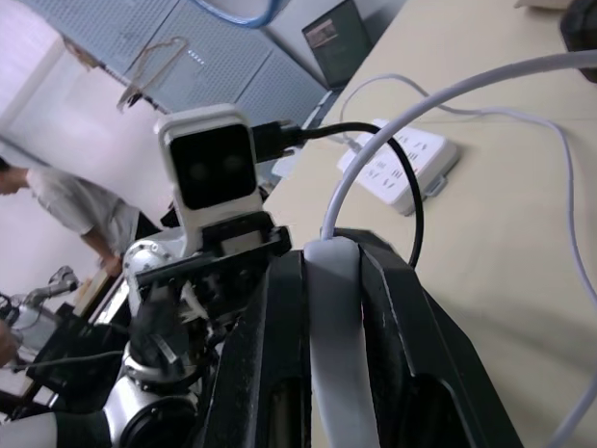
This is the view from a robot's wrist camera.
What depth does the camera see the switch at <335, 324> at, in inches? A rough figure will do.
4 inches
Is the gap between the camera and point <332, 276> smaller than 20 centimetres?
Yes
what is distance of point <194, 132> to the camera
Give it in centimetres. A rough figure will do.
18 centimetres
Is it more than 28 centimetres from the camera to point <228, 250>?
No
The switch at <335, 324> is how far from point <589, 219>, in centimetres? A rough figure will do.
24 centimetres
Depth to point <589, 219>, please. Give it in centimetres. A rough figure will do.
24 centimetres
